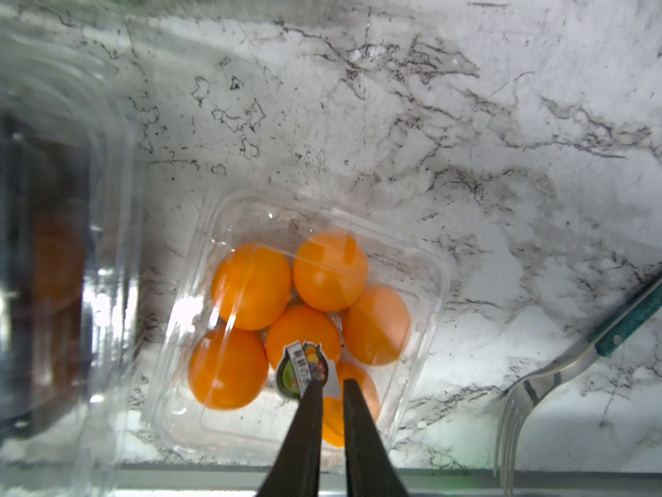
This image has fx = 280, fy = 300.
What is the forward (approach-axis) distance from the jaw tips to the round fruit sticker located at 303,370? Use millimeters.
To be level with the round fruit sticker located at 303,370, the gripper must still advance 17 millimeters.
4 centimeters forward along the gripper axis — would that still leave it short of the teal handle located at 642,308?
Yes
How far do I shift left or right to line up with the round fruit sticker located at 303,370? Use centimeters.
Measured left/right from the fingertips, the round fruit sticker located at 303,370 sits 1.4 centimeters left.
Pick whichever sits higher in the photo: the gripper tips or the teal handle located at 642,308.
The teal handle located at 642,308 is higher in the photo.
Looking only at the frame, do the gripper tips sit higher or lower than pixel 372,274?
The gripper tips are lower in the frame.
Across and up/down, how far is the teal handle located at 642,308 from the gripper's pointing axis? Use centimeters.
To center the teal handle located at 642,308 on the tool axis, the gripper moves 20.1 centimeters right and 3.1 centimeters down.
